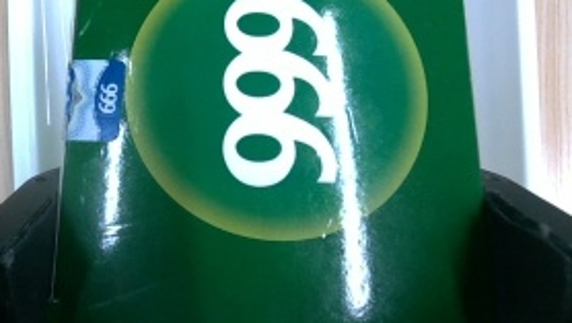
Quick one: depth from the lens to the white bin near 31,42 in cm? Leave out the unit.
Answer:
23.5
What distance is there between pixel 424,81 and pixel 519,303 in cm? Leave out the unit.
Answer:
4.2
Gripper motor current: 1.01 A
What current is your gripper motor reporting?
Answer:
My gripper motor is reporting 1.01 A.
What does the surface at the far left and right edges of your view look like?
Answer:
It looks like a light brown, wood-toned surface.
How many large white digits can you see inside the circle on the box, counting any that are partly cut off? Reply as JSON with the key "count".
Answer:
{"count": 3}
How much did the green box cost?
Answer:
I can't tell the price of the green box from this photo.
